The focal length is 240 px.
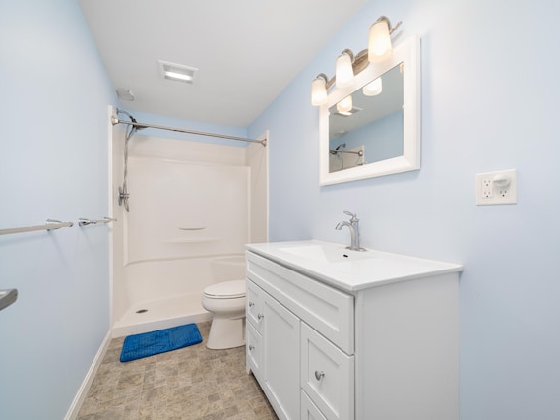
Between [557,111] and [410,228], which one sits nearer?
[557,111]

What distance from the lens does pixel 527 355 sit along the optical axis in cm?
72

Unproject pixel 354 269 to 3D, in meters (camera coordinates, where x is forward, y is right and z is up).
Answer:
(0.86, 0.27, -0.21)

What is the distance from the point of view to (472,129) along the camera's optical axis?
2.75 ft

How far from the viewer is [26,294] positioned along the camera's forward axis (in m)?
0.86

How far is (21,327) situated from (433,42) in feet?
5.97

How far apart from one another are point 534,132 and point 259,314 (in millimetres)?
1339

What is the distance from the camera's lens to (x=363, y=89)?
1.27m

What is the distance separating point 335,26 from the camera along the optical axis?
4.63 feet

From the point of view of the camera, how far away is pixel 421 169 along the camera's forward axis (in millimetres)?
1006

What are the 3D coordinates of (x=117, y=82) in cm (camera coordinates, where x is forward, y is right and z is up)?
(206, -134, 106)

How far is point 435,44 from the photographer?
95cm

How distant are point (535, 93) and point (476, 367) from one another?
91 cm

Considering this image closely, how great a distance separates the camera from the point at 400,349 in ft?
2.47

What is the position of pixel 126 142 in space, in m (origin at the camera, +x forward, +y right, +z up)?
(2.48, -1.53, 0.68)

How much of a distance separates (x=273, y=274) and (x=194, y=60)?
1.61 m

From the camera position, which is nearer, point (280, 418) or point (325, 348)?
point (325, 348)

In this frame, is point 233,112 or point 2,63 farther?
point 233,112

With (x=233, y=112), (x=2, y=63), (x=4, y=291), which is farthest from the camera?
(x=233, y=112)

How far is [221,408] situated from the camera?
50.4 inches

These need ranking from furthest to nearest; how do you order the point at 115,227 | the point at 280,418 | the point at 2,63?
the point at 115,227, the point at 280,418, the point at 2,63

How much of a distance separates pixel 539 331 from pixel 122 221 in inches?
113

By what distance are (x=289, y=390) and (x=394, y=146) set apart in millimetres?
1174
